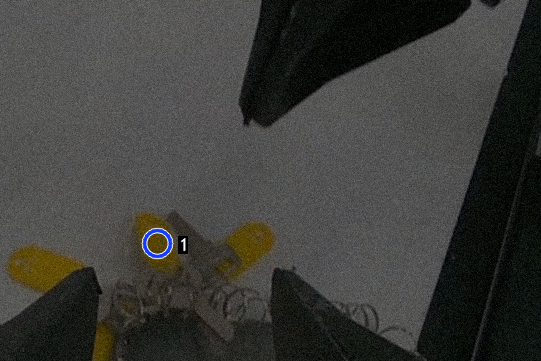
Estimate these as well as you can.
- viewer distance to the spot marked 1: 13 inches
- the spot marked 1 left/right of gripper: left
